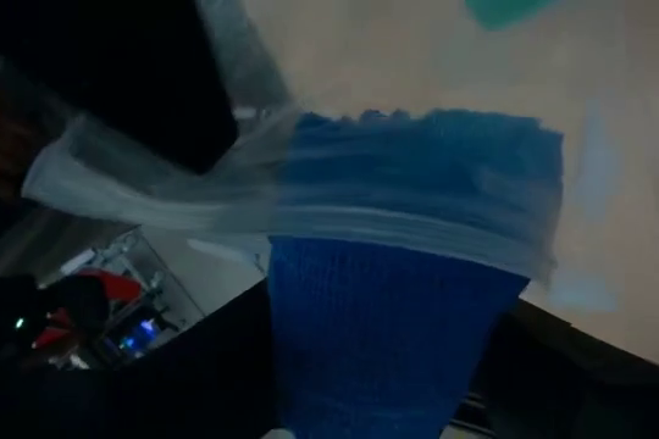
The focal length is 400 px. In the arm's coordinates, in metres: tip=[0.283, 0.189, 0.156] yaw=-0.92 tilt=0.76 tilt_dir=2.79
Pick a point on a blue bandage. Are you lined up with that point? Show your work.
Blue bandage: pixel (400, 304)
Spot straight below the gripper: (550, 95)
Gap right in the image ≈ 0.017 m (measured in the arm's xy plane; from this camera angle, the point appears left of the landing spot)
Gap up in the image ≈ 0.027 m (measured in the arm's xy plane; from this camera angle, the point appears below the landing spot)
Image right, in the arm's axes = (cos(yaw), sin(yaw)) = (cos(-0.92), sin(-0.92)) = (0.606, -0.796)
Image up, in the arm's axes = (-sin(yaw), cos(yaw)) = (0.796, 0.606)
Move = gap right × image right + gap up × image up = 0.017 × (0.606, -0.796) + 0.027 × (0.796, 0.606) = (0.032, 0.003) m
Goal = tip + move = (0.283, 0.189) + (0.032, 0.003) = (0.315, 0.192) m
Length of the move = √(0.032² + 0.003²) = 0.032 m
Lined up (within 0.02 m)? 0.032 ≥ 0.02, so no
